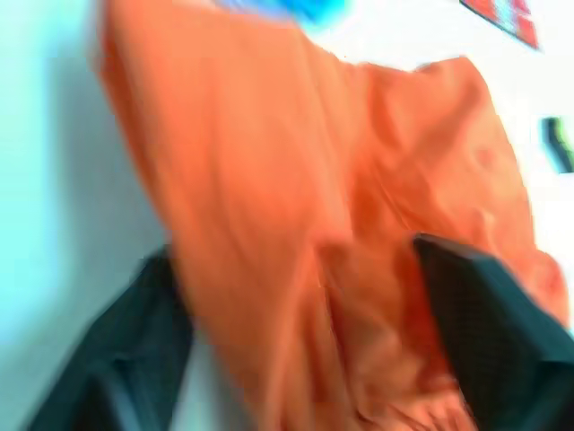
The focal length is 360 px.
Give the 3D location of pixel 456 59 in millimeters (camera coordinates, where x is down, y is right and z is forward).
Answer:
(-69, 78, 156)

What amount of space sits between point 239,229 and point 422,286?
0.179ft

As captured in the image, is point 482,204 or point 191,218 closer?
point 191,218

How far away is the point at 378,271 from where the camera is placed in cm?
9.6

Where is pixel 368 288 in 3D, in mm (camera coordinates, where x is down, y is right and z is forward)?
(19, 23, 93)

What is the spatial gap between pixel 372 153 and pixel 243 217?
0.222ft

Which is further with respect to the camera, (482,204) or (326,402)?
(482,204)

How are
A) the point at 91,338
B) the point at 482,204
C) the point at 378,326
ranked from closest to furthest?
the point at 91,338 → the point at 378,326 → the point at 482,204

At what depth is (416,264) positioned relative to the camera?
99mm

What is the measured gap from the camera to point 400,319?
9.2 centimetres

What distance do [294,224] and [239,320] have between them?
0.023 meters

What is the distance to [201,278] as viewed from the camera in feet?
0.225

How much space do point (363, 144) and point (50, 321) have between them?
10.3 centimetres

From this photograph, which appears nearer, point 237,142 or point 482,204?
point 237,142

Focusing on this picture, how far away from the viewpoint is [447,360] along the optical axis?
8.3 centimetres

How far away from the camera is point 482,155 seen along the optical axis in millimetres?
131

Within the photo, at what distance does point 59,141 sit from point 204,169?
5.0cm

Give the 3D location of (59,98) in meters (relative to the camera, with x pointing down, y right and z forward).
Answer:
(-0.032, -0.061, 0.096)

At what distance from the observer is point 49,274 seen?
8.3 centimetres

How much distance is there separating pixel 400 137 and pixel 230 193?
0.081m

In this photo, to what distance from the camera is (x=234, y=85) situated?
0.255 feet

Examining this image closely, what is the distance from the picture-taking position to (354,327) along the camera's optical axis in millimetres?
88

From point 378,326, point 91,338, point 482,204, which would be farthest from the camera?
point 482,204
